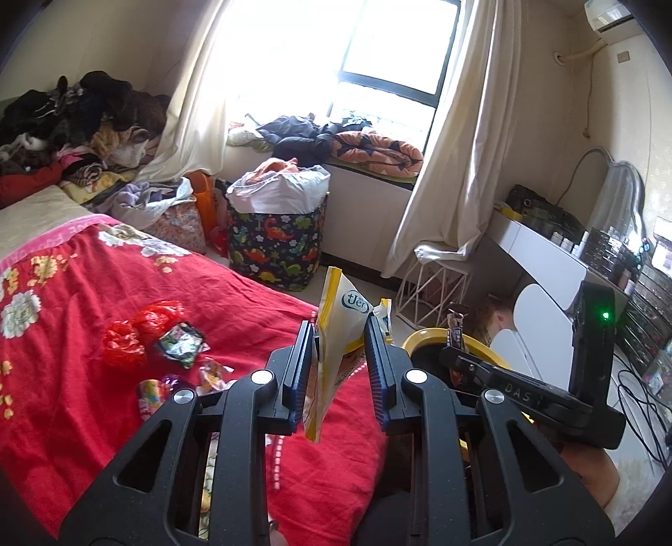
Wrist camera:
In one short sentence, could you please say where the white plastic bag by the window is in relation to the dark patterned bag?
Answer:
The white plastic bag is on top of the dark patterned bag.
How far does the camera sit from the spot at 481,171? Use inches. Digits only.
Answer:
41.0
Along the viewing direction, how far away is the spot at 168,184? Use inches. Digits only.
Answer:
47.2
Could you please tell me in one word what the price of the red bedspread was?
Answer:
Unknown
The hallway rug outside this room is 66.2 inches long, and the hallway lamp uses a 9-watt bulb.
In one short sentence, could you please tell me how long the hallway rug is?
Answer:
The hallway rug is 66.2 inches long.
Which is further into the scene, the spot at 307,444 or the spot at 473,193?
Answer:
spot at 473,193
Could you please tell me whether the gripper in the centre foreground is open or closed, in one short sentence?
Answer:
The gripper is closed around the item it is holding.
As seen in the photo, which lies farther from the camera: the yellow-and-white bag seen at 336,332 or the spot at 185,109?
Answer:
spot at 185,109
